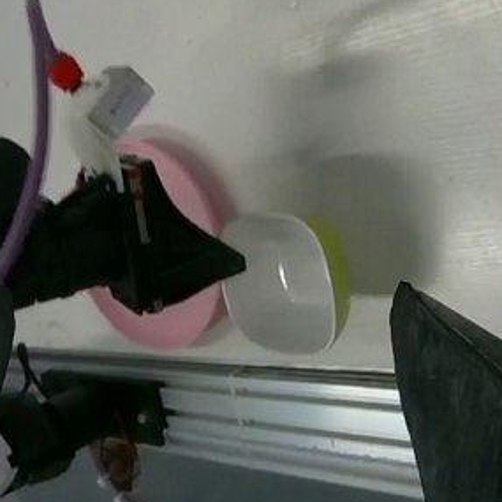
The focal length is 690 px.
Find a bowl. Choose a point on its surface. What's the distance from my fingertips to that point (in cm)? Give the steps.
Where the fingertips would meet: at (198, 299), depth ≈ 14.9 cm
Bowl: at (282, 303), depth ≈ 54.0 cm
Ahead = object depth - fingertip depth = 54.0 - 14.9 = 39.1 cm
Right of the fingertips ≈ 5.2 cm
Down from the fingertips ≈ 5.2 cm
Distance = √(ahead² + right² + down²) = √(39.1² + 5.2² + 5.2²) = 39.8 cm
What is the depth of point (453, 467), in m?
0.107
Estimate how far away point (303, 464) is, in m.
0.598
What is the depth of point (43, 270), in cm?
41.4
